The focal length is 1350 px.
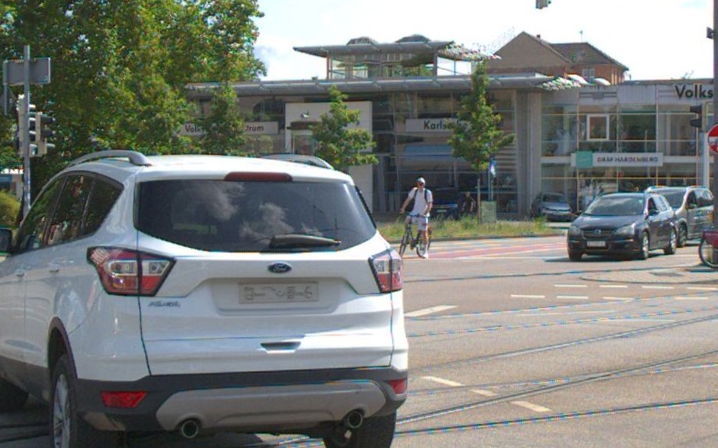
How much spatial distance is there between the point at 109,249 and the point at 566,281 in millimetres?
16034

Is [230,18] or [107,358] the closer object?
[107,358]

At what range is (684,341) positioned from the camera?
44.8 ft

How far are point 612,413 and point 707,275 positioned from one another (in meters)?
14.3

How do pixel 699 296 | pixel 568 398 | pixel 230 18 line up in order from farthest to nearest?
pixel 230 18, pixel 699 296, pixel 568 398

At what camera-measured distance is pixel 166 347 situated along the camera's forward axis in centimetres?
615

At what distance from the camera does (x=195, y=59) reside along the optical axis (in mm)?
53542

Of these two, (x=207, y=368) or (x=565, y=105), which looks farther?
(x=565, y=105)

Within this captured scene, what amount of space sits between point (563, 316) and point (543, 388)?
6.17 metres

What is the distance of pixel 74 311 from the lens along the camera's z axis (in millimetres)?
6810

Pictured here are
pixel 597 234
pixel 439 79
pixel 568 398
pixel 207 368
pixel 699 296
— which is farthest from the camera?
pixel 439 79

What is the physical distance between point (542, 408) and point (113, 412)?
4250 millimetres

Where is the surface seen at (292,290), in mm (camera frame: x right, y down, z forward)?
(-316, 306, 6484)

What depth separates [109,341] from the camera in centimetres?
630

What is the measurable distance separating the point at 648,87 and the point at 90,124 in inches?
1317

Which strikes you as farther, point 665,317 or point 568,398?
point 665,317

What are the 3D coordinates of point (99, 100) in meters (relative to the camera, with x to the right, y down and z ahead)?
(-9.51, -4.29, 49.59)

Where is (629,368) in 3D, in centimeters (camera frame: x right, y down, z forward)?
(238, 120, 1189)

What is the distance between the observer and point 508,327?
49.3ft

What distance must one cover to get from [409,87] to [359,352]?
230 ft

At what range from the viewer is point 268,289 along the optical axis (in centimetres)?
631

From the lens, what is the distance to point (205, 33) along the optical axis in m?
53.6

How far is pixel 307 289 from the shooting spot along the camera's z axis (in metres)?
6.40
